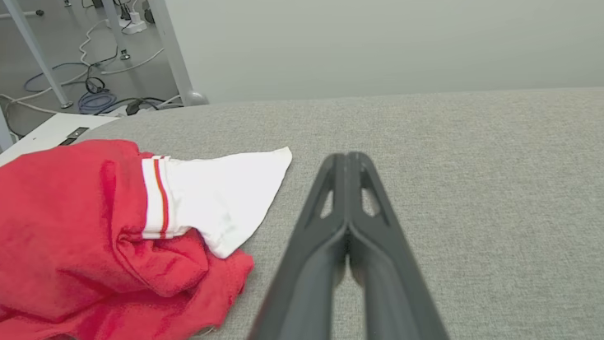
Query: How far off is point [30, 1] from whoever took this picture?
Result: 243.0 cm
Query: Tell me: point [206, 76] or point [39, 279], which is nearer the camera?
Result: Point [39, 279]
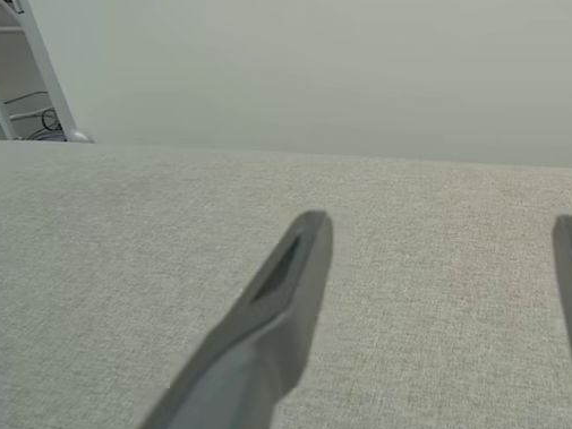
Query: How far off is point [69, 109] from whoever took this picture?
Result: 91.4 cm
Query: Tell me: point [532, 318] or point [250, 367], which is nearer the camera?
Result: Point [250, 367]
